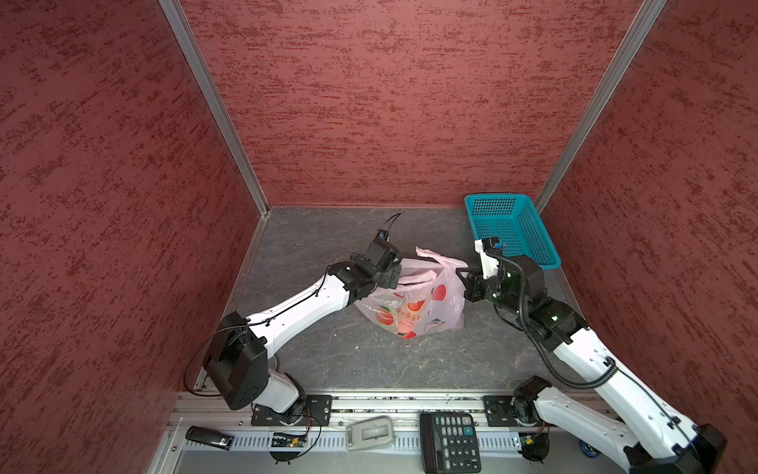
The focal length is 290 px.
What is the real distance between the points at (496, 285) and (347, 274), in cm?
32.2
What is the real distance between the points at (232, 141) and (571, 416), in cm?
121.5
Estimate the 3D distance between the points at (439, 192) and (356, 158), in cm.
37.8
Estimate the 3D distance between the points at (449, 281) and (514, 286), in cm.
22.8
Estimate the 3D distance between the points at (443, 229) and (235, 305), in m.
0.815
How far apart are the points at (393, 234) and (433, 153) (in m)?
0.345
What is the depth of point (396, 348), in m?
0.859
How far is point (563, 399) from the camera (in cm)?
60.5
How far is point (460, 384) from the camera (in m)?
0.800
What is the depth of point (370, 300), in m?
0.854
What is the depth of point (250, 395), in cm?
45.2
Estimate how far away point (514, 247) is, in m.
1.112
